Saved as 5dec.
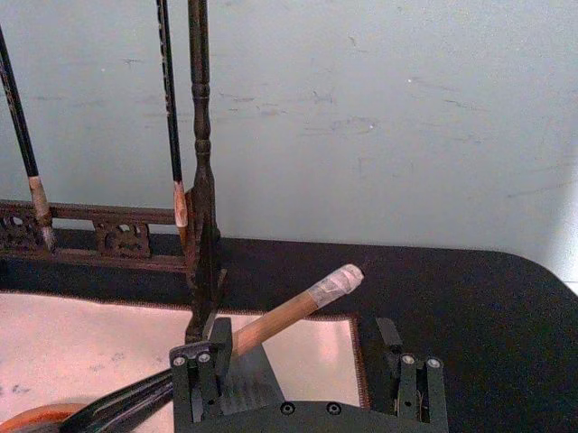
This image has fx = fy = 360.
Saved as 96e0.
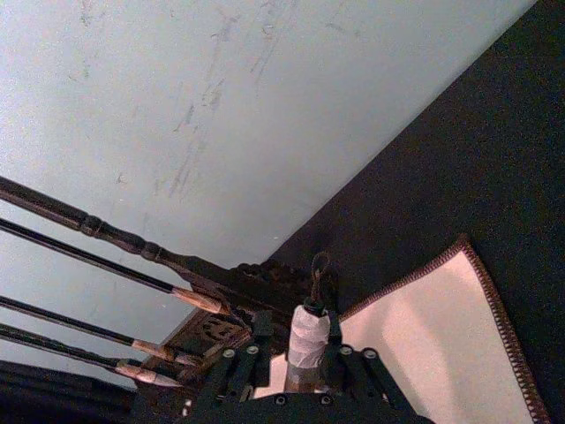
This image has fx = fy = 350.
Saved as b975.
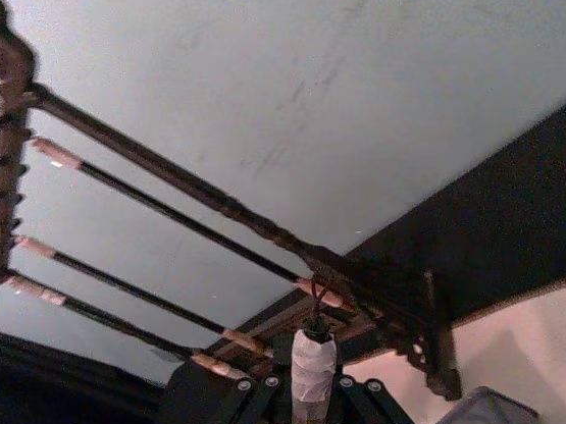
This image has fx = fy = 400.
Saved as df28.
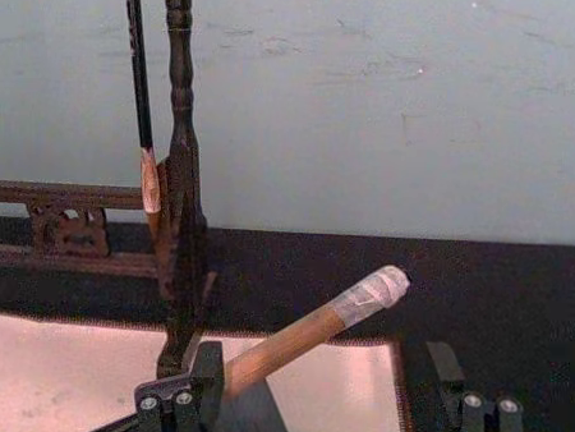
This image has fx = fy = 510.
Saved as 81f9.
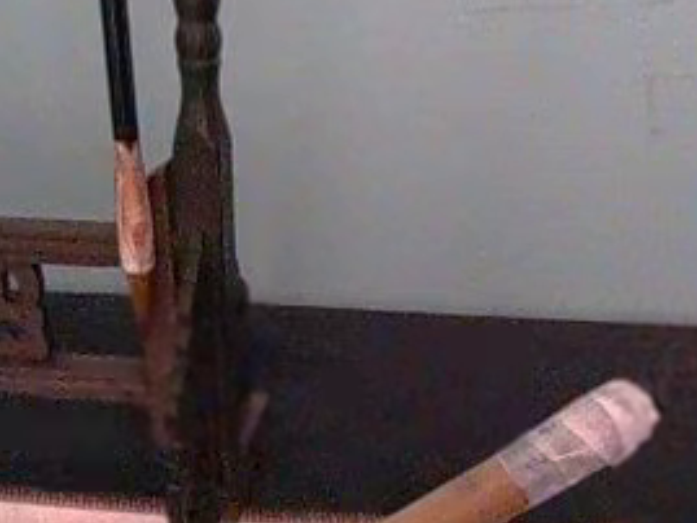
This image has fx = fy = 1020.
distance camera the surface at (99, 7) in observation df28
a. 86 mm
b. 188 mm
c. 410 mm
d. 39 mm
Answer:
c.
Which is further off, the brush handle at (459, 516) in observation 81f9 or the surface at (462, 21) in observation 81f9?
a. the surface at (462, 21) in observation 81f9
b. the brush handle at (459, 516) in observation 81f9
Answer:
a.
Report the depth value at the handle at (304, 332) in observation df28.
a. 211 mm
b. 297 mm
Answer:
a.
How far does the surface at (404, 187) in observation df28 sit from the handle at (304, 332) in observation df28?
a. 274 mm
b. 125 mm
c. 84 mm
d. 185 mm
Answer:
a.
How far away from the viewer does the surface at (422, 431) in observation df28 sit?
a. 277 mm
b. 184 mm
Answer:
a.
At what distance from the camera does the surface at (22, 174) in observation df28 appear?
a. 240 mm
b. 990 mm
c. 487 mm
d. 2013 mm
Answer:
c.
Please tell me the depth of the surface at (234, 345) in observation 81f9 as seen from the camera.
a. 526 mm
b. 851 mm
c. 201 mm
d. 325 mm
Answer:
d.
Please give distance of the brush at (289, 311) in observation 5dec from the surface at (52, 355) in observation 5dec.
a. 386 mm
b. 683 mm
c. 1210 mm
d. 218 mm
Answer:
d.
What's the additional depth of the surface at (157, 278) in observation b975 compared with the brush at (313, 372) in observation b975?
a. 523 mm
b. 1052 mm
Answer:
a.
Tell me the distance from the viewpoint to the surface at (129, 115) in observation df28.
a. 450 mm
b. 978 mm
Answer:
a.
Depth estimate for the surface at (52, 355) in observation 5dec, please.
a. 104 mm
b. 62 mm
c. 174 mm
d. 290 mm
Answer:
d.
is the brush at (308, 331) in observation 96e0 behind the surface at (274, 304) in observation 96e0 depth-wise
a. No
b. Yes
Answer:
a.
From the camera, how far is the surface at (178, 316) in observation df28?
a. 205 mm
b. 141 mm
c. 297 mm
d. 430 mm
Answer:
c.
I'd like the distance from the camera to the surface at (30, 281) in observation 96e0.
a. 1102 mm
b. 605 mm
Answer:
b.
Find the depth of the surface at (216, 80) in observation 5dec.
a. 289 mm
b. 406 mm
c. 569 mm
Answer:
b.
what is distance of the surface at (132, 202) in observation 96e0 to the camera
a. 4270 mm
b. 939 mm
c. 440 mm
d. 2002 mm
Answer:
c.
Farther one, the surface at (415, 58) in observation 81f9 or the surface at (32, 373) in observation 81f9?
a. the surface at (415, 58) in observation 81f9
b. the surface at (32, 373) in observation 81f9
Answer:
a.
